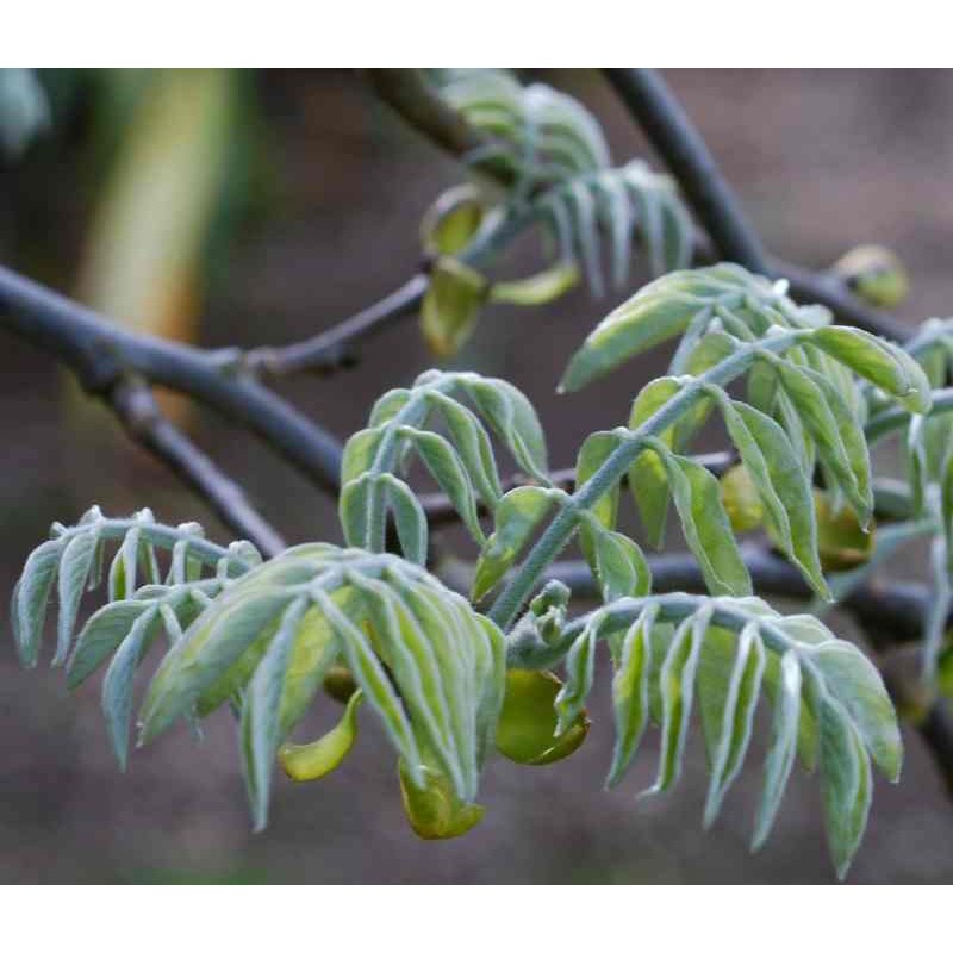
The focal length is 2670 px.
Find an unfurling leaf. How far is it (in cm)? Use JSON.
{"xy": [707, 527], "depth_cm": 27.6}
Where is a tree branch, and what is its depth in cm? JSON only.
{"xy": [558, 478], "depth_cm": 34.7}
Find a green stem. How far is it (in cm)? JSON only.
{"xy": [620, 471], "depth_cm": 27.3}
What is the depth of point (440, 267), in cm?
45.1
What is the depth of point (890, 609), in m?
0.441
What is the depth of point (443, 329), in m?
0.449
